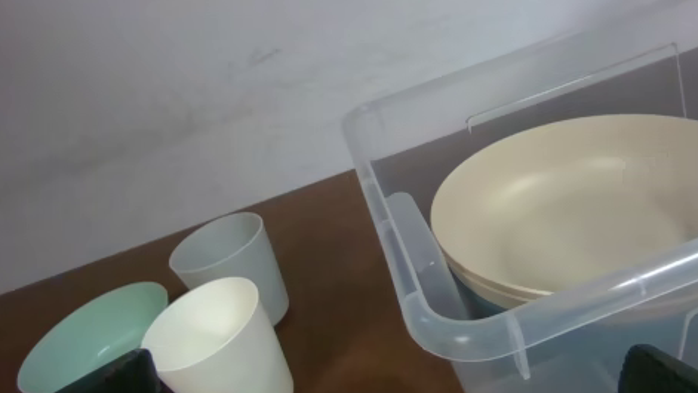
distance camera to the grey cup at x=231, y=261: 36cm.
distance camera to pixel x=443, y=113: 39cm.
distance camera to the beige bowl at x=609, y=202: 35cm.
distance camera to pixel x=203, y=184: 62cm.
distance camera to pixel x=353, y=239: 48cm.
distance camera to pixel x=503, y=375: 16cm.
